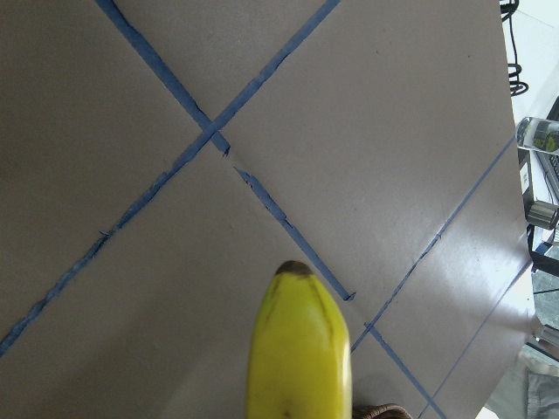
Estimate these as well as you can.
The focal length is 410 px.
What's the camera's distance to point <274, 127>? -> roughly 35.7 centimetres
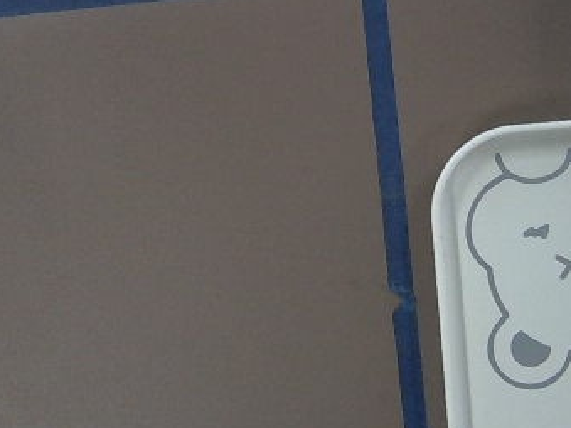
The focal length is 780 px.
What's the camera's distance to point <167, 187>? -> roughly 32.8 centimetres
